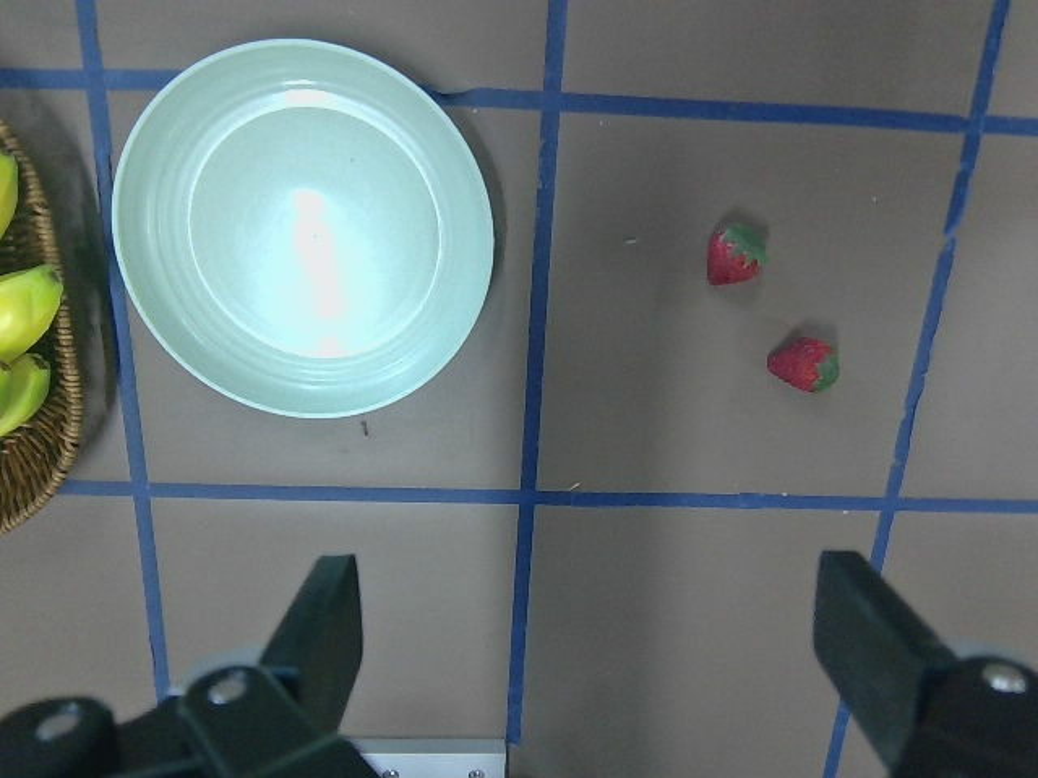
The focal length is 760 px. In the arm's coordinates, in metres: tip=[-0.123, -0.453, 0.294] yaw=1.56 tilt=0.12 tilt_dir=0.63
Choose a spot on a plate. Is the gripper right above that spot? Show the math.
Plate: pixel (304, 226)
Spot straight below the gripper: (526, 304)
Gap right in the image ~ -0.121 m
Gap up in the image ~ 0.049 m
Image right, in the arm's axes = (cos(yaw), sin(yaw)) = (cos(1.56), sin(1.56)) = (0.011, 1.000)
Image up, in the arm's axes = (-sin(yaw), cos(yaw)) = (-1.000, 0.011)
Move = gap right * image right + gap up * image up = -0.121 * (0.011, 1.000) + 0.049 * (-1.000, 0.011) = (-0.050, -0.120) m
Goal = tip + move = (-0.123, -0.453) + (-0.050, -0.120) = (-0.173, -0.573) m
Distance to move = sqrt((-0.050)**2 + (-0.120)**2) = 0.130 m
Lined up (within 0.02 m)? 0.130 >= 0.02, so no
